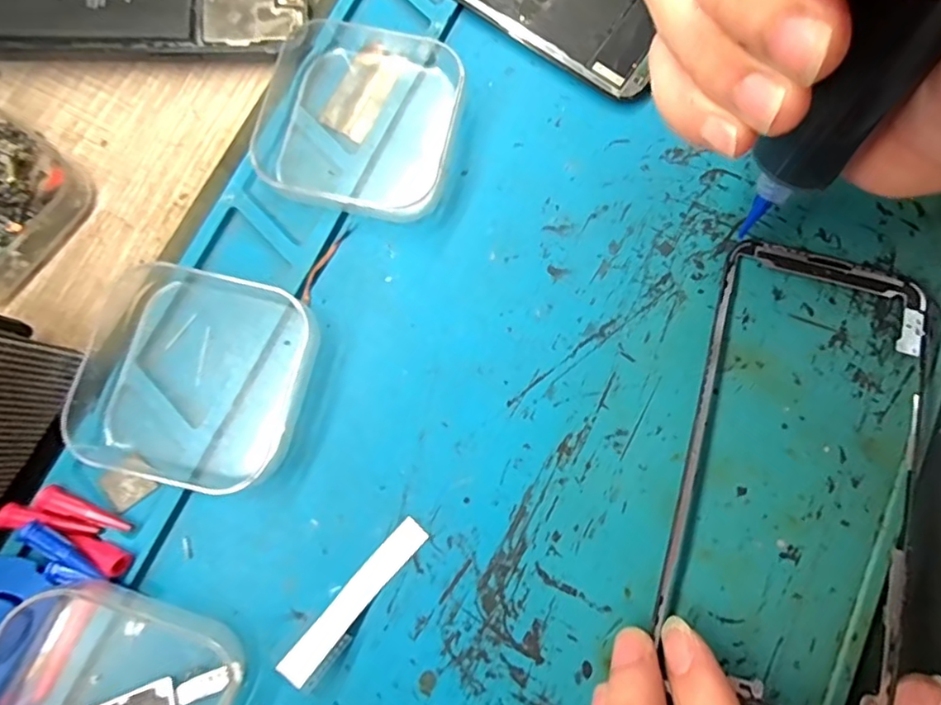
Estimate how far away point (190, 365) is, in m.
0.174
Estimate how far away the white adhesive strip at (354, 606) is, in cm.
17.7
